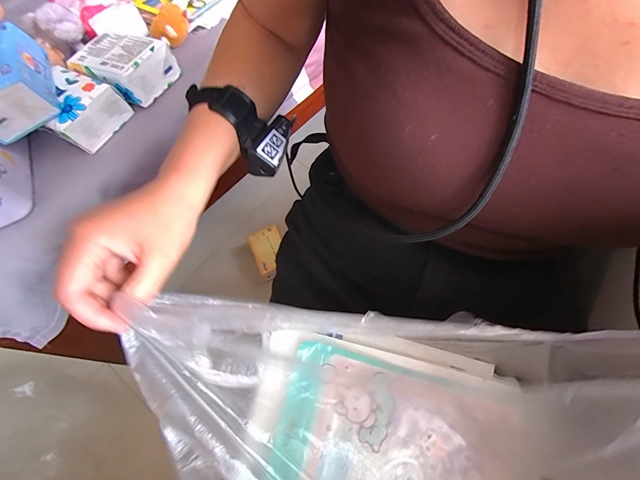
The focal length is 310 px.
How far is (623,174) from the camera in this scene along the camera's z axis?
6.64 inches

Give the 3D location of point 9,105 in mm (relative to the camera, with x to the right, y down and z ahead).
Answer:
(-374, -162, 385)

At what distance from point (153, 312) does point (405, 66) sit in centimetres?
23.4

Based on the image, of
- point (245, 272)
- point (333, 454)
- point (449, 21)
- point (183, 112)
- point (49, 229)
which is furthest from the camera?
point (245, 272)

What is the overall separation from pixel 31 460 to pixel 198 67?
76.1 cm

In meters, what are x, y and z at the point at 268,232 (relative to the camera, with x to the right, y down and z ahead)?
(-0.150, -0.023, 0.927)

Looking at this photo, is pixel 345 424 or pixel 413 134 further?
pixel 345 424

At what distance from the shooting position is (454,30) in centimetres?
16.2

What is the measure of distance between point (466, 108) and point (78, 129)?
48.7cm

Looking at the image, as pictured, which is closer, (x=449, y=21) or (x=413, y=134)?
(x=449, y=21)

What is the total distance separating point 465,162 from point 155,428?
963mm

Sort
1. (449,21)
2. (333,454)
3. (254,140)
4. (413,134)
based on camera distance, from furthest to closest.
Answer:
(254,140), (333,454), (413,134), (449,21)

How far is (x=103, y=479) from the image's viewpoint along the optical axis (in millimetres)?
705

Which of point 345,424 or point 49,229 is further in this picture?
point 49,229

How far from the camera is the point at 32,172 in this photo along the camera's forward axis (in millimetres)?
447

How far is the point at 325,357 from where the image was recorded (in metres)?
0.29

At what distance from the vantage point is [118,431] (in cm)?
76.0

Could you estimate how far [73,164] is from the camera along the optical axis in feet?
1.53

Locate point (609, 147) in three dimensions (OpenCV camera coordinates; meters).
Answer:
(0.156, -0.050, 0.165)

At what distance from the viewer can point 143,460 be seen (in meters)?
0.78

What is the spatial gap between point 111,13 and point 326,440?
2.361ft

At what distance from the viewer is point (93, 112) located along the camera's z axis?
43.9 cm

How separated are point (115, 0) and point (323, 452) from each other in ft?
2.42
